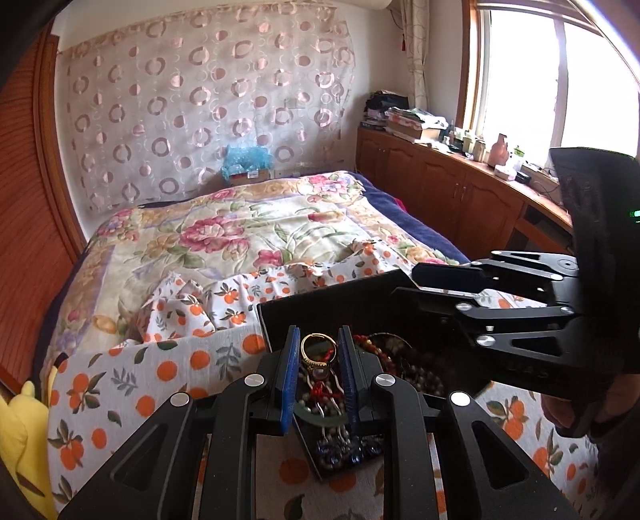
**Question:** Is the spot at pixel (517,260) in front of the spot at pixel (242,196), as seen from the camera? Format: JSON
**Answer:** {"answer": true}

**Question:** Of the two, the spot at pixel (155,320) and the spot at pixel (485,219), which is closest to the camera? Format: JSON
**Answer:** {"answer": "spot at pixel (155,320)"}

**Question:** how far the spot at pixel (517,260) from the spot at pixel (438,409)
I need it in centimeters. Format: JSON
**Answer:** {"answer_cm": 13.8}

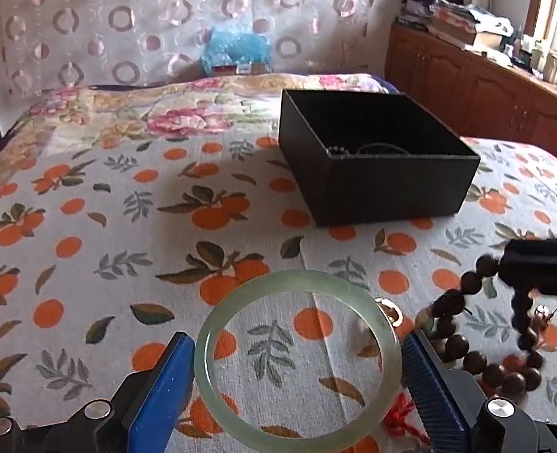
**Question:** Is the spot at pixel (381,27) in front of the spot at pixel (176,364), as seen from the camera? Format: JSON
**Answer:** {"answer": false}

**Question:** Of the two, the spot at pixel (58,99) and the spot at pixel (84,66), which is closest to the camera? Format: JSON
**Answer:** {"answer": "spot at pixel (58,99)"}

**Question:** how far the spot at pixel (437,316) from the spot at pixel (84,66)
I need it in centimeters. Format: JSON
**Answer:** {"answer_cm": 212.0}

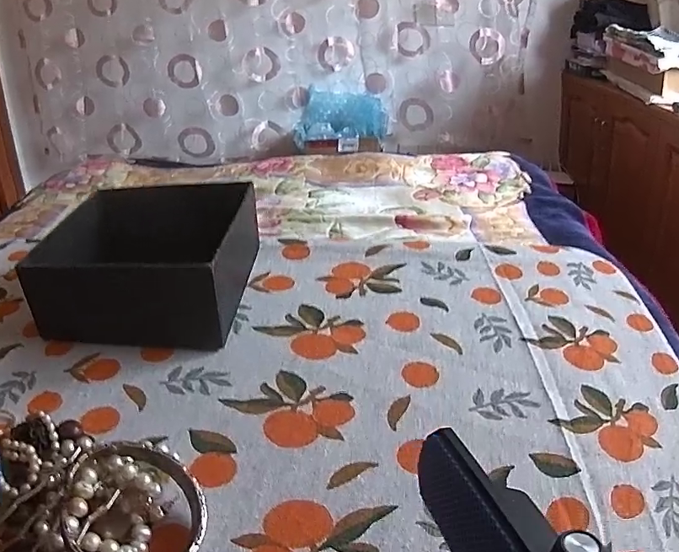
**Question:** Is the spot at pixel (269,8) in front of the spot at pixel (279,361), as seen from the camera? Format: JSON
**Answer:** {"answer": false}

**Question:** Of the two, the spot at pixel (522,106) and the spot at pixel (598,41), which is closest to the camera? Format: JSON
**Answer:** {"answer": "spot at pixel (598,41)"}

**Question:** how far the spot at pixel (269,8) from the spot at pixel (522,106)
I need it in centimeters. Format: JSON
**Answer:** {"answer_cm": 111.1}

